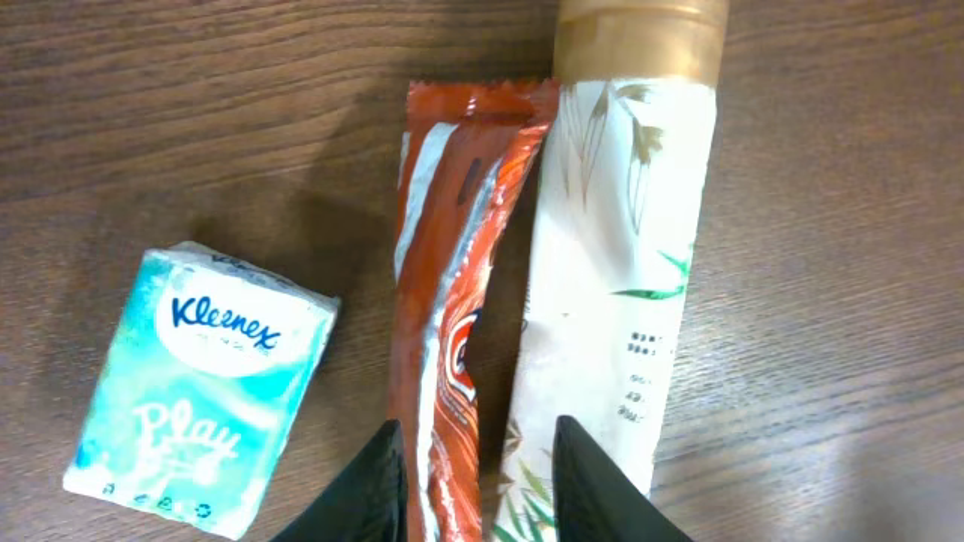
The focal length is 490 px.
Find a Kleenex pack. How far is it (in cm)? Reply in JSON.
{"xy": [219, 344], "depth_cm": 13.7}
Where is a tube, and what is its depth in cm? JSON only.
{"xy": [637, 45], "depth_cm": 12.6}
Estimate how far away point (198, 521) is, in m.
0.14
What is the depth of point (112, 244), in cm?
15.5
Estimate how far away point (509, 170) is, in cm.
13.3
